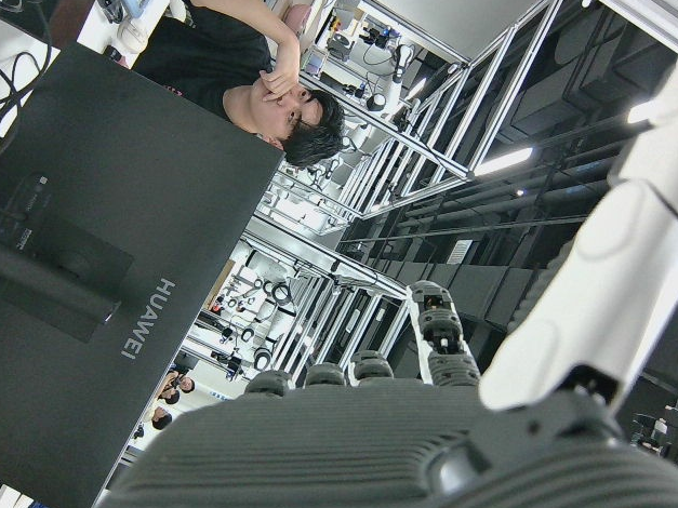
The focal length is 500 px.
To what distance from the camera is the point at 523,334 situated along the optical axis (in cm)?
8.1

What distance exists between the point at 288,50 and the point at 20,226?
732 millimetres

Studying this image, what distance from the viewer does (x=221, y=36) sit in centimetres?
125.9

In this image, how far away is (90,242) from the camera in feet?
2.020

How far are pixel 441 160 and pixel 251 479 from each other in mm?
2348

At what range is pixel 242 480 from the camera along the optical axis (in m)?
0.073

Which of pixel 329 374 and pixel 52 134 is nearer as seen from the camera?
pixel 329 374

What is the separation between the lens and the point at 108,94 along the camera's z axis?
0.636 metres

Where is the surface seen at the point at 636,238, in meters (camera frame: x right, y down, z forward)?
(0.044, -0.002, 0.074)

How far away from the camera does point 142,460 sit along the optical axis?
0.080 metres

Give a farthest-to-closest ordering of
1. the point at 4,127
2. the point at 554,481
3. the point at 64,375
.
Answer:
the point at 4,127, the point at 64,375, the point at 554,481

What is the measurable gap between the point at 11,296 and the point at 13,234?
0.077 metres

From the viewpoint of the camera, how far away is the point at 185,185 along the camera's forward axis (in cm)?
63.0

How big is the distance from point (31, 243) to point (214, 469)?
0.647 m

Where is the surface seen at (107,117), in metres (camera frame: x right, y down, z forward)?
(-0.292, -0.173, 0.632)

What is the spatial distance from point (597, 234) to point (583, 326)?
1.6cm

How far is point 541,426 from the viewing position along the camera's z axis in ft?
0.231

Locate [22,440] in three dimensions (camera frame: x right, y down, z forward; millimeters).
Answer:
(-379, 224, 595)

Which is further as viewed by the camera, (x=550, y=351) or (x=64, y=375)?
(x=64, y=375)

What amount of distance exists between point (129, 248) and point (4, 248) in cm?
13.1

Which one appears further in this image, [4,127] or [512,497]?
[4,127]

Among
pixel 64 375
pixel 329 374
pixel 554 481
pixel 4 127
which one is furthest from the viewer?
pixel 4 127

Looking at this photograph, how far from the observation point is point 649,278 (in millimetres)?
73
